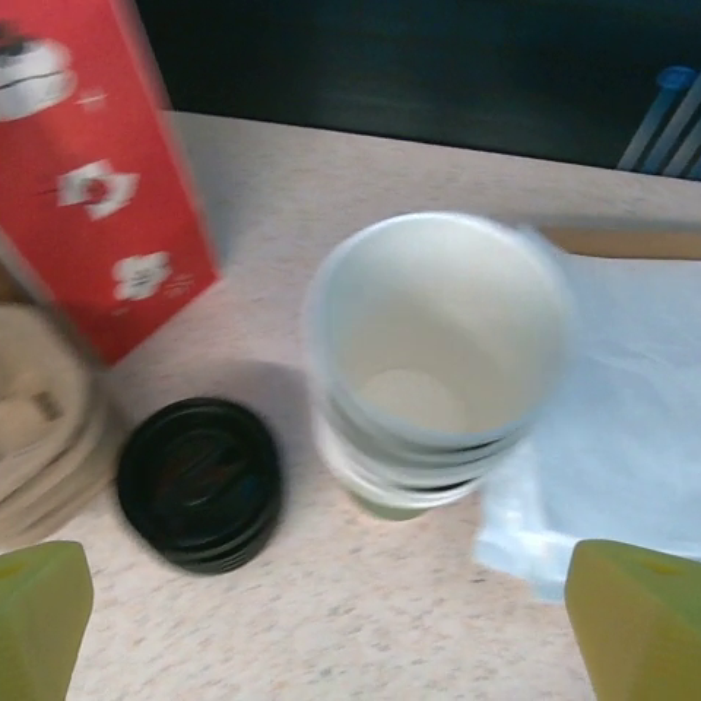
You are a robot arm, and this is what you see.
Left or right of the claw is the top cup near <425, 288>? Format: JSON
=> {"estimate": "right"}
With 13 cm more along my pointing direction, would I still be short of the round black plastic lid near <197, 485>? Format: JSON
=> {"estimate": true}
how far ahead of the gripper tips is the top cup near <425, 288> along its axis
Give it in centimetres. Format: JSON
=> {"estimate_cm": 15}
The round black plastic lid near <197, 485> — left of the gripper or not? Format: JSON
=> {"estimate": true}
